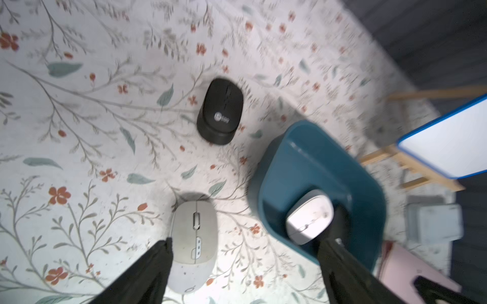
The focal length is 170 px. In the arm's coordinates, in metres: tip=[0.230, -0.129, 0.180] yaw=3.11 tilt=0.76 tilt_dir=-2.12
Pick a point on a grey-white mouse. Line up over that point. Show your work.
Grey-white mouse: at (195, 223)
Going straight down, the gripper lands at: (197, 211)
Offset right in the picture ≈ -0.004 m
Offset up in the picture ≈ -0.011 m
Picture right, in the arm's axes = (cos(yaw), sin(yaw)) = (cos(3.11), sin(3.11)) = (-1.000, 0.032)
Picture up, in the arm's axes = (-sin(yaw), cos(yaw)) = (-0.032, -1.000)
Move = offset right × picture right + offset up × picture up = -0.004 × (-1.000, 0.032) + (-0.011) × (-0.032, -1.000) = (0.004, 0.011) m
Target = tip + move = (0.230, -0.129) + (0.004, 0.011) = (0.234, -0.118) m
Length of the move = √(0.004² + 0.011²) = 0.012 m
Already lined up (within 0.02 m)? 0.012 < 0.02, so yes
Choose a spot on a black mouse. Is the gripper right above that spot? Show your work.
Black mouse: at (220, 112)
Going straight down, the gripper lands at: (197, 211)
Offset right in the picture ≈ 0.023 m
Offset up in the picture ≈ 0.125 m
Picture right, in the arm's axes = (cos(yaw), sin(yaw)) = (cos(3.11), sin(3.11)) = (-1.000, 0.032)
Picture up, in the arm's axes = (-sin(yaw), cos(yaw)) = (-0.032, -1.000)
Move = offset right × picture right + offset up × picture up = 0.023 × (-1.000, 0.032) + 0.125 × (-0.032, -1.000) = (-0.027, -0.124) m
Target = tip + move = (0.230, -0.129) + (-0.027, -0.124) = (0.203, -0.253) m
Length of the move = √((-0.027)² + (-0.124)²) = 0.127 m
Lined up (within 0.02 m)? 0.127 ≥ 0.02, so no
